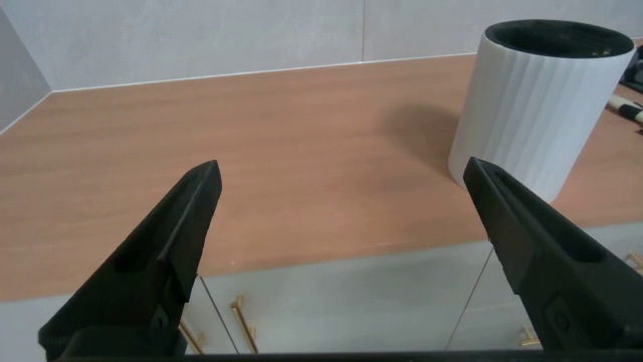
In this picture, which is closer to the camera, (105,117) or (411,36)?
(105,117)

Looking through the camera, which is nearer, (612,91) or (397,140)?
(612,91)

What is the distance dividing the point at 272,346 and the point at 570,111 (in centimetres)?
55.1

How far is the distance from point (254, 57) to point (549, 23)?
63.8 centimetres

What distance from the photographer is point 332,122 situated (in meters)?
0.641

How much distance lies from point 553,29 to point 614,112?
409 mm

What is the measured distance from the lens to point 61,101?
757mm

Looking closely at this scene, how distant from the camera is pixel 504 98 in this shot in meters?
0.368

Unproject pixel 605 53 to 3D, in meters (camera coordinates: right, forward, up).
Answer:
(0.288, 0.323, 0.135)

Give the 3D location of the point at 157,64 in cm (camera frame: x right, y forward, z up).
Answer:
(-41.1, 80.3, 30.5)

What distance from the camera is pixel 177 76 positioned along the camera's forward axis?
830mm

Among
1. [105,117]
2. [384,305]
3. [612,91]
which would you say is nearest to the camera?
[612,91]

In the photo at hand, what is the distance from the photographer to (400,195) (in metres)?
0.468

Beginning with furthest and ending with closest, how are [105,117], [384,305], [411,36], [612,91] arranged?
[411,36]
[105,117]
[384,305]
[612,91]

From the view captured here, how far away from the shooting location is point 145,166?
54.1cm

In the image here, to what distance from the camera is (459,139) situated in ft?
1.517

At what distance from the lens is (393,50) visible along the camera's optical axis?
2.861 feet

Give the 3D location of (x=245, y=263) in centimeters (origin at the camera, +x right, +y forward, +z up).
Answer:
(-9.0, 38.3, -9.1)

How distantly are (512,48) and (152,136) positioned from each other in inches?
23.52

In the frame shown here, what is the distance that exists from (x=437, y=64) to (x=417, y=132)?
372 mm

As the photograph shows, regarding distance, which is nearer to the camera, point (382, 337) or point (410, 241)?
point (410, 241)

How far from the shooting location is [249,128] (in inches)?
24.82

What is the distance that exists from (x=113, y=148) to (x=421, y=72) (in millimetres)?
715
